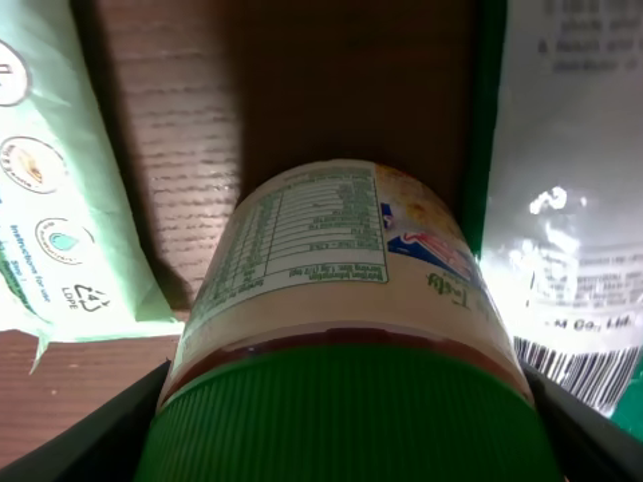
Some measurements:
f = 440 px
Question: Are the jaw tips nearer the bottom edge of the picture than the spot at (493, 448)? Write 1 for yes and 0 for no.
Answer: 0

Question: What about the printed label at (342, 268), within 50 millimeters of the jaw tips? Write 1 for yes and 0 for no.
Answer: 1

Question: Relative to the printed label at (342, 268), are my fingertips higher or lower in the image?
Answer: lower

